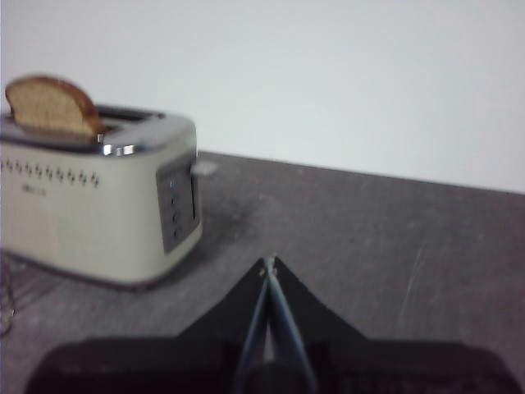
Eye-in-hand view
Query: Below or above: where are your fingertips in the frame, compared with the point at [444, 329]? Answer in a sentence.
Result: In the frame, the fingertips are above the point at [444, 329].
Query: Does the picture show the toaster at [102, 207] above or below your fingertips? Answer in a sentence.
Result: In the picture, the toaster at [102, 207] is above the fingertips.
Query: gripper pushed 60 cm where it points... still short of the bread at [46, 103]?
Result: No.
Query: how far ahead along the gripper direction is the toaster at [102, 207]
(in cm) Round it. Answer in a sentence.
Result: The gripper's remaining advance to be level with the toaster at [102, 207] is 24 cm.
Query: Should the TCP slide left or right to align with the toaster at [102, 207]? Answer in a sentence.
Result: The toaster at [102, 207] is positioned to the gripper's left.
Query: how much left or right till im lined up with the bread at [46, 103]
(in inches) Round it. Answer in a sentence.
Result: The lateral move that lines the hand up with the bread at [46, 103] is 9 in left.
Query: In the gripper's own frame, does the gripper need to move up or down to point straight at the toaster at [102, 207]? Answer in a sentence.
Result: In the gripper frame, the vertical direction toward the toaster at [102, 207] is down.
